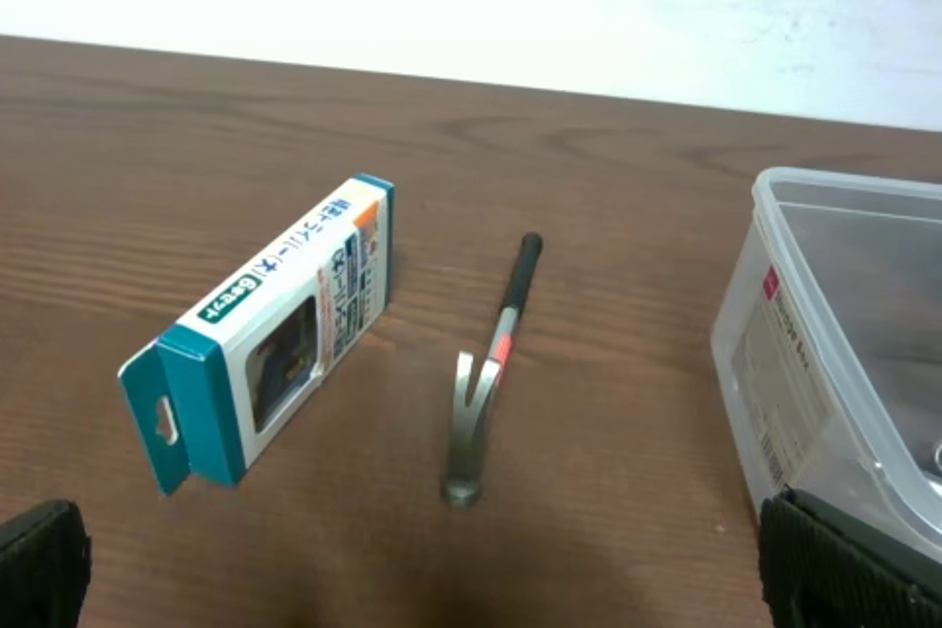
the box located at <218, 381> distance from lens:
22.4 centimetres
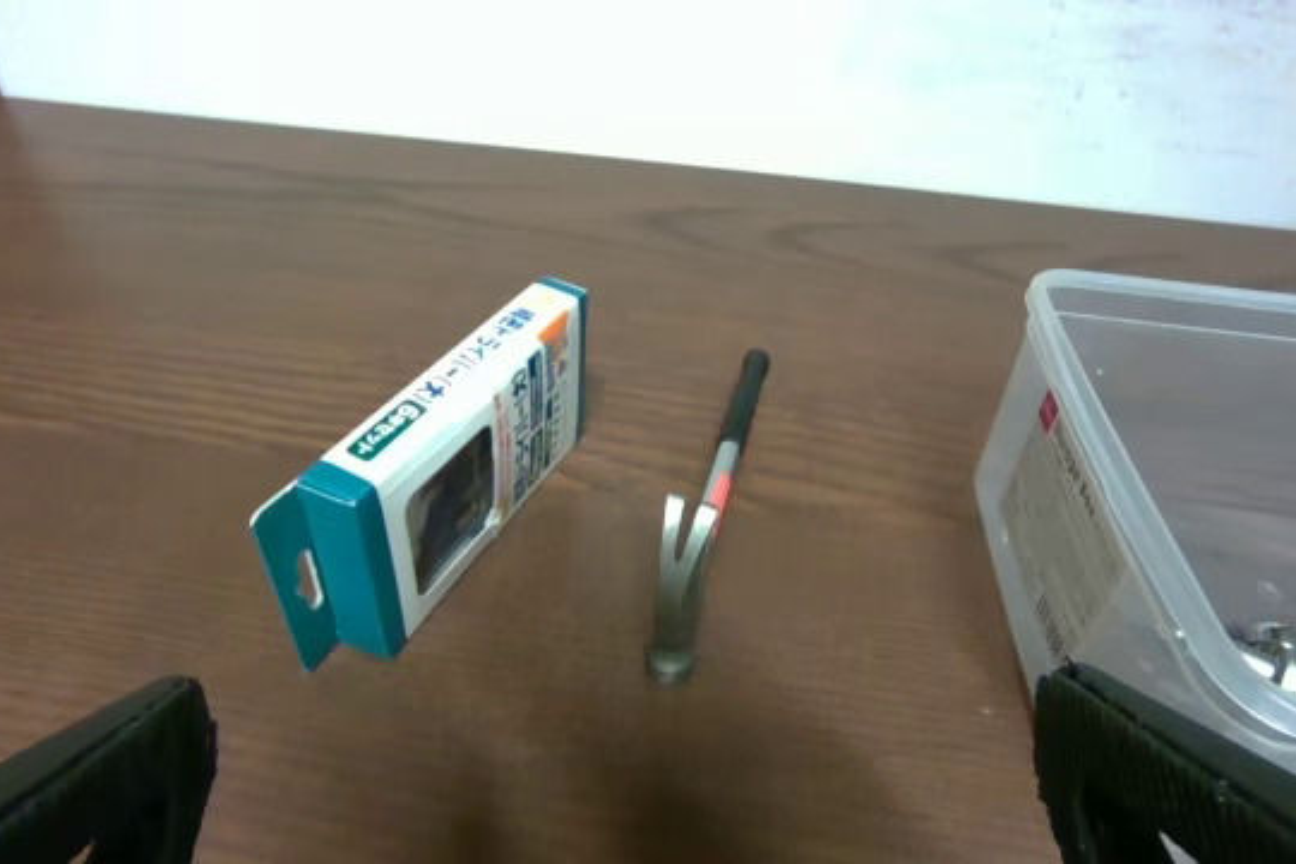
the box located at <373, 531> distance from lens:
22.4 centimetres
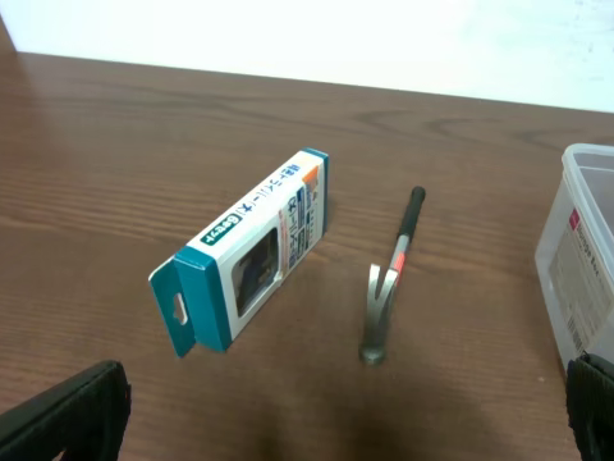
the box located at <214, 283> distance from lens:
22.4 centimetres
